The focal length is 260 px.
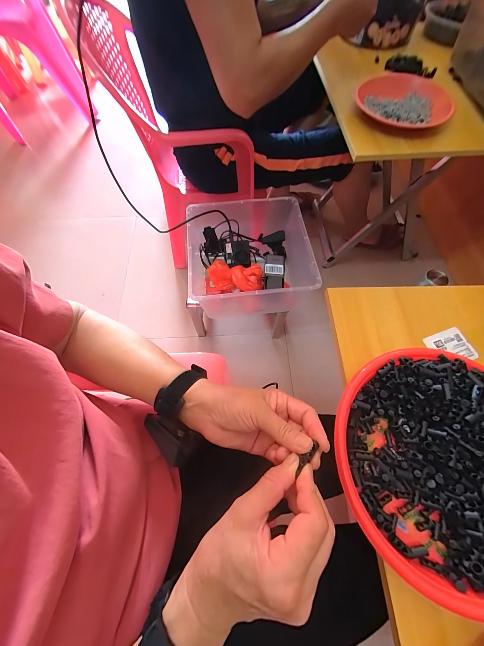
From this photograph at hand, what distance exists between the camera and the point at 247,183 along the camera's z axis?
2.400ft

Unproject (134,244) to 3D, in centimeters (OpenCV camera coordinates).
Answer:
(-47.1, -34.4, 112.3)

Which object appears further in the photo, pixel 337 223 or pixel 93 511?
pixel 337 223

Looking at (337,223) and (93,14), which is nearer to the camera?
(93,14)

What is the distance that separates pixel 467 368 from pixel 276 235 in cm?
58.2

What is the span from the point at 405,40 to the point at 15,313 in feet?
3.749

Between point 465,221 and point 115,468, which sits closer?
point 115,468

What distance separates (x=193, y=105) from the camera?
505 millimetres

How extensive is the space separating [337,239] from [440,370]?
91.2cm

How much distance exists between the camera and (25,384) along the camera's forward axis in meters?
0.201

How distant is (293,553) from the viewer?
0.165 meters

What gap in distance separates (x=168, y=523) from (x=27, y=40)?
74.81 inches

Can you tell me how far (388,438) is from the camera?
0.296 metres

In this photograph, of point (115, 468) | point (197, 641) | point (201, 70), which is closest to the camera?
point (197, 641)

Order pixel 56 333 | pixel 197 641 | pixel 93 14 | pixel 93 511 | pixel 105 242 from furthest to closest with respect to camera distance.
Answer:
pixel 105 242 → pixel 93 14 → pixel 56 333 → pixel 93 511 → pixel 197 641

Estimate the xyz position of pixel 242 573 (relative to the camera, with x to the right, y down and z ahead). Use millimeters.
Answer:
(1, 164, 168)

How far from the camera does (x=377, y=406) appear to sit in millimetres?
304

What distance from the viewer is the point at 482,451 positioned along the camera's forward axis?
268mm

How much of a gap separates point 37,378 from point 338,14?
768mm

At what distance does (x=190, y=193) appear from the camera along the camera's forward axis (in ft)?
2.491

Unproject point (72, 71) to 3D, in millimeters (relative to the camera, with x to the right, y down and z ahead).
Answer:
(-810, -1198, 1226)

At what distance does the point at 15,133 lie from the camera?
1274 millimetres

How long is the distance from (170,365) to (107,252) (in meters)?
1.058
